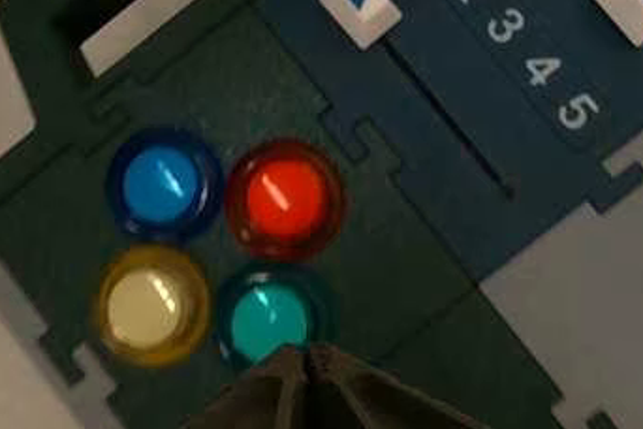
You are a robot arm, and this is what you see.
Before I do anything, I need to know how wide the red button is.
[1] 0.032 m
[2] 0.113 m
[3] 0.060 m
Answer: 1
